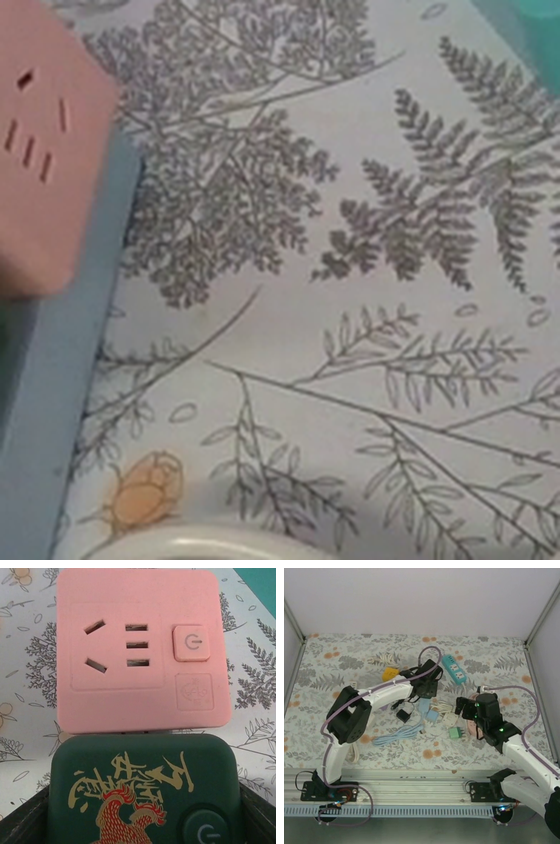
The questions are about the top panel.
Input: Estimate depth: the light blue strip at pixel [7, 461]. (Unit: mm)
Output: 284
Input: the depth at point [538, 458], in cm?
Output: 24.8
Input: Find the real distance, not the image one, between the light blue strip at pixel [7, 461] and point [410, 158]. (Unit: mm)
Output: 117
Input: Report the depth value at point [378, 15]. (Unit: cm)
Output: 32.5
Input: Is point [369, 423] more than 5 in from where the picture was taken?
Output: Yes
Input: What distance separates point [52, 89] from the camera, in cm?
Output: 28.5
